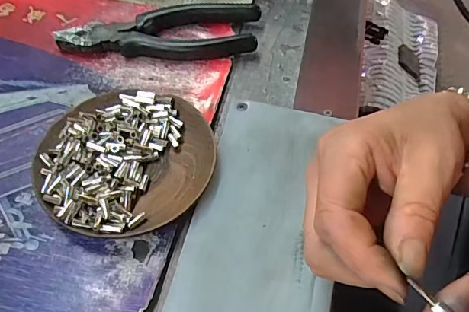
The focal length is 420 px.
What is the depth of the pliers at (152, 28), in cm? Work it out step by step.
Edge pixels: (54, 37), (256, 37)
Real size parallel to the image plane ≈ 16.9 cm
Apparent size = 256 - 54 = 202 px
Distance = focal length · real size / apparent size = 420 · 16.9 / 202 = 35.1 cm
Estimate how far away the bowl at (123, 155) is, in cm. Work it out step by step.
Edge pixels: (31, 164), (215, 164)
Real size parallel to the image plane ≈ 12.4 cm
Apparent size = 215 - 31 = 184 px
Distance = focal length · real size / apparent size = 420 · 12.4 / 184 = 28.3 cm
